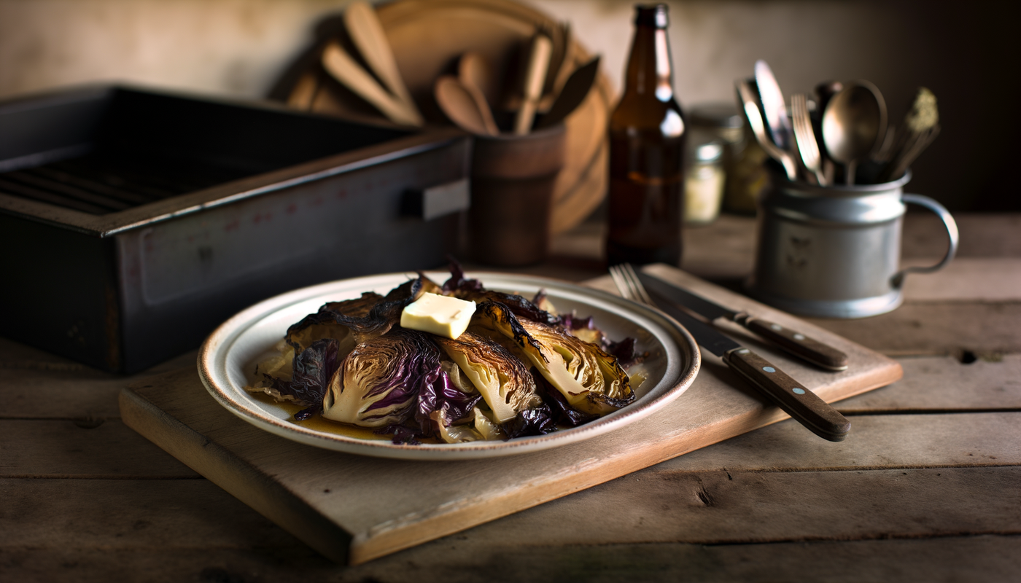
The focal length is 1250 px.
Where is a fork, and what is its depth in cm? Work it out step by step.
Position in the image: (744, 364)
Edges: (610, 267), (847, 435)
Apparent span = sqrt((847 - 610)^2 + (435 - 267)^2) = 291 px
Actual span ≈ 15.7 cm
Depth = focal length * actual span / apparent span = 1250 * 15.7 / 291 = 67.4 cm
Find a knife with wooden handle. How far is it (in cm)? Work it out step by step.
Position in the image: (752, 325)
Edges: (639, 278), (845, 364)
Apparent span = sqrt((845 - 639)^2 + (364 - 278)^2) = 223 px
Actual span ≈ 13.4 cm
Depth = focal length * actual span / apparent span = 1250 * 13.4 / 223 = 75.1 cm
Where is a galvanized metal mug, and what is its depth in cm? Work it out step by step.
Position in the image: (835, 248)
Edges: (755, 260), (956, 229)
Apparent span = sqrt((956 - 755)^2 + (260 - 229)^2) = 203 px
Actual span ≈ 13.5 cm
Depth = focal length * actual span / apparent span = 1250 * 13.5 / 203 = 83.1 cm
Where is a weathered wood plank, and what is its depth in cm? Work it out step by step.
Position in the image: (451, 485)
Edges: (139, 430), (898, 374)
Apparent span = sqrt((898 - 139)^2 + (430 - 374)^2) = 761 px
Actual span ≈ 37.1 cm
Depth = focal length * actual span / apparent span = 1250 * 37.1 / 761 = 60.9 cm
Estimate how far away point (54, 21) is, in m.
1.086
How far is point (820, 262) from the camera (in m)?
0.831
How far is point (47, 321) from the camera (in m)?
0.732
